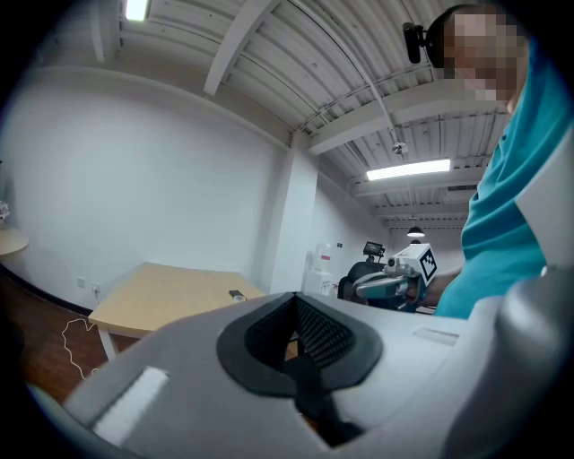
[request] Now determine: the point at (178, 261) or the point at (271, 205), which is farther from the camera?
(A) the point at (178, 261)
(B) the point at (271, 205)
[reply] B
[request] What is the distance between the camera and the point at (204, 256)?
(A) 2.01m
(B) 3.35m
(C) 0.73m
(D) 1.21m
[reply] D
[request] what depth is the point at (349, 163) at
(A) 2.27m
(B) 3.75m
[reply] A
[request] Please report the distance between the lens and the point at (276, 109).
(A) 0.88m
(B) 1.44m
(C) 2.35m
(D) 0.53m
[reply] B
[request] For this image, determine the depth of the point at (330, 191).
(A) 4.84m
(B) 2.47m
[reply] B
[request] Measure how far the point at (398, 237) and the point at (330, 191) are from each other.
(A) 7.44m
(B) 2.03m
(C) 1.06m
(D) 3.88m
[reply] D
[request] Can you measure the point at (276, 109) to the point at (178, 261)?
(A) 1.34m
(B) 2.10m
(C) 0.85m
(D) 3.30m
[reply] B
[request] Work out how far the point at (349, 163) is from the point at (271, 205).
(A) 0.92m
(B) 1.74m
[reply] B
